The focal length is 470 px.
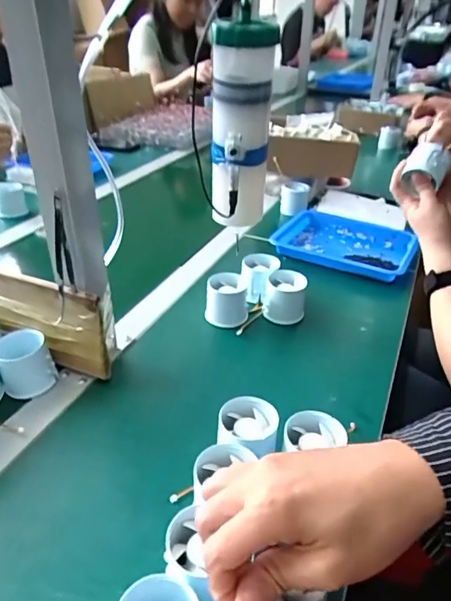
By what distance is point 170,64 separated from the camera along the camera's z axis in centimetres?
219.6

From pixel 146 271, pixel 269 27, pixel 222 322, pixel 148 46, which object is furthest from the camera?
pixel 148 46

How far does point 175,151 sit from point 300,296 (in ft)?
2.995

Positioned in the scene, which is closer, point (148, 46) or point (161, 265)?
point (161, 265)

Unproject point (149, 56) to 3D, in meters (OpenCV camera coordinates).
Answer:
(-0.338, -1.085, 2.097)

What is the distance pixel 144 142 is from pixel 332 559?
136.9 cm

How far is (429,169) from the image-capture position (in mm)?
637

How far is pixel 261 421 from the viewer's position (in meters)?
0.421

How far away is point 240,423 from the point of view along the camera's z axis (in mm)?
420

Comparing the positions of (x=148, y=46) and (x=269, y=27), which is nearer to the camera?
(x=269, y=27)

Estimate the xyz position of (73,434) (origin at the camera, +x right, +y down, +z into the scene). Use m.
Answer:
(-0.148, 0.131, 0.459)

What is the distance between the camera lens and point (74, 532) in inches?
14.80

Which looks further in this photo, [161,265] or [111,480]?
[161,265]

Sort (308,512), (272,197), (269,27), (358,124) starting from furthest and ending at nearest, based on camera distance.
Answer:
1. (358,124)
2. (272,197)
3. (269,27)
4. (308,512)

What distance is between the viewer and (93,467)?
430mm

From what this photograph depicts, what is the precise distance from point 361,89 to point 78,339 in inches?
95.81

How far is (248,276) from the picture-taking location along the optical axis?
633 mm

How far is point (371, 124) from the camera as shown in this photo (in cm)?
169.1

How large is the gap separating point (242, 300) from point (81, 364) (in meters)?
0.211

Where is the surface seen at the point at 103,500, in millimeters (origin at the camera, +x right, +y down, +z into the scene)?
(-104, 170, 400)

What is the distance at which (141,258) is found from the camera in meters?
1.425

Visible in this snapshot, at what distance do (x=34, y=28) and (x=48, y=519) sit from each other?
388mm

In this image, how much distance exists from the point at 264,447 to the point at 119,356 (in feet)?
0.772
